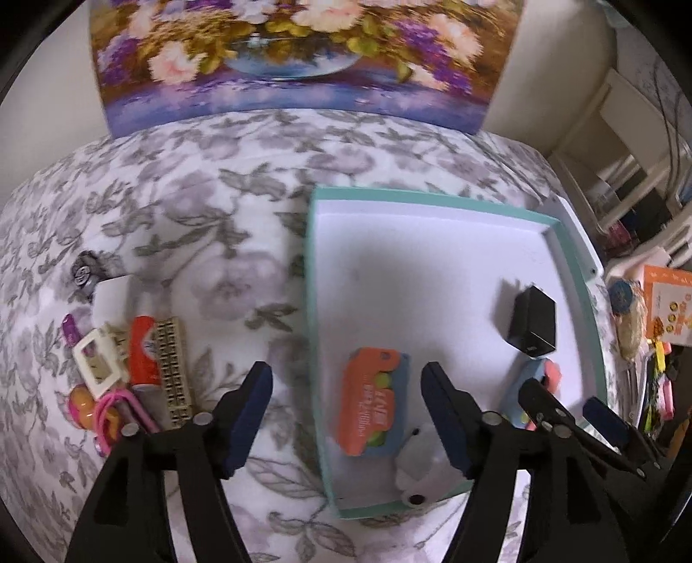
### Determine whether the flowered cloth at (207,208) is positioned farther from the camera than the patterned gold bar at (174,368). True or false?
true

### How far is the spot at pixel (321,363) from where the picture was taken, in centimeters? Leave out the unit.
17.6

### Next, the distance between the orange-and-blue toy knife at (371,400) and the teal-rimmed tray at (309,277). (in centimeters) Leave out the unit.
8.6

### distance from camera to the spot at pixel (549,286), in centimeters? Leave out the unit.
23.1

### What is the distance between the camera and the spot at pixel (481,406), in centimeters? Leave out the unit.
17.7

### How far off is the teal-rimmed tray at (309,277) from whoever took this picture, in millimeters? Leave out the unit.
170

